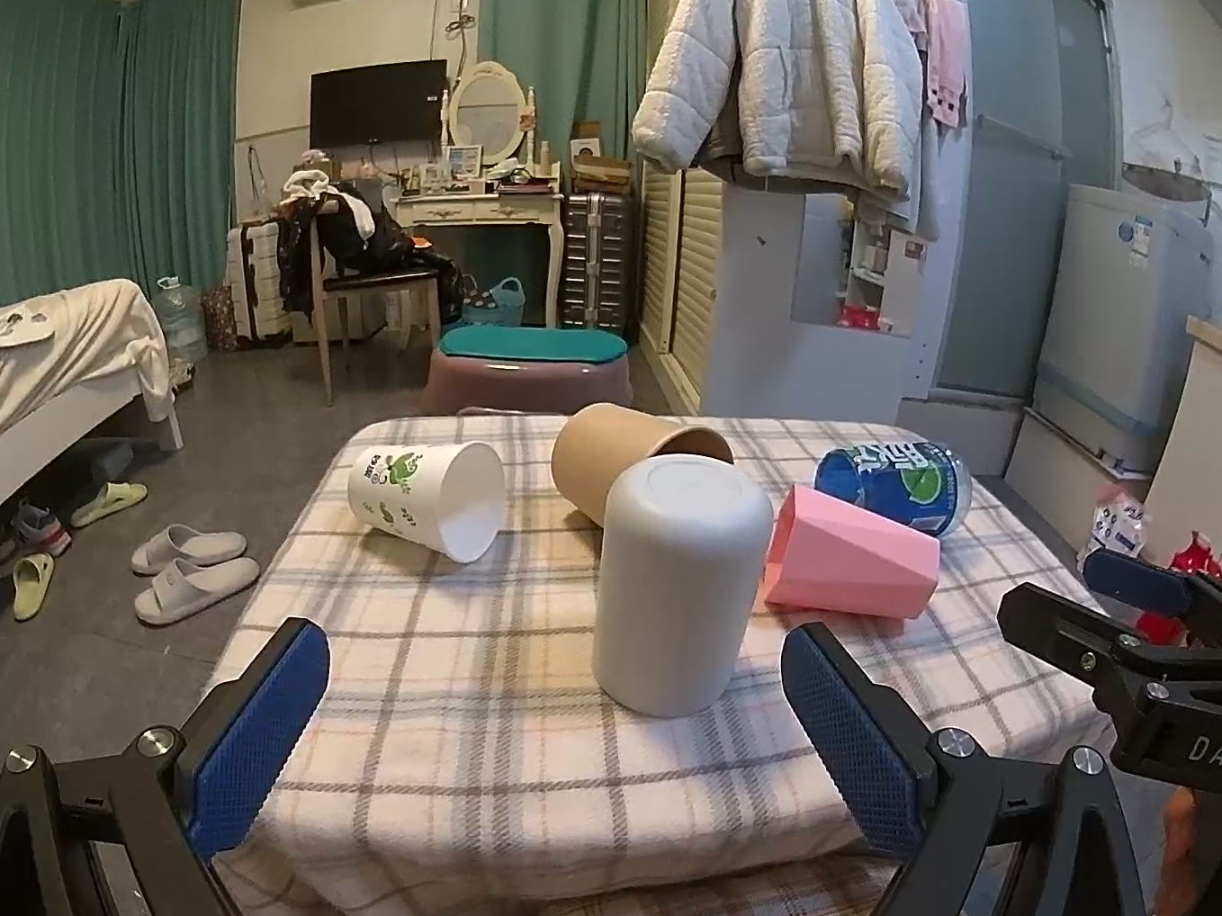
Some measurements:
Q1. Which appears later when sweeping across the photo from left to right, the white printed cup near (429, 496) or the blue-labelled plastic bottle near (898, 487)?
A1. The blue-labelled plastic bottle.

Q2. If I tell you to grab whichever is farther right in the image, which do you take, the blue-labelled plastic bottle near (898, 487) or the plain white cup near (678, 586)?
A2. The blue-labelled plastic bottle.

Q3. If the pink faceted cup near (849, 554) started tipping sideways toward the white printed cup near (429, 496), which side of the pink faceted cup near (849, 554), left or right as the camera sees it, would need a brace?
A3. Left.

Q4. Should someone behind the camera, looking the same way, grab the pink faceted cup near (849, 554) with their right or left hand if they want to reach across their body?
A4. Left.

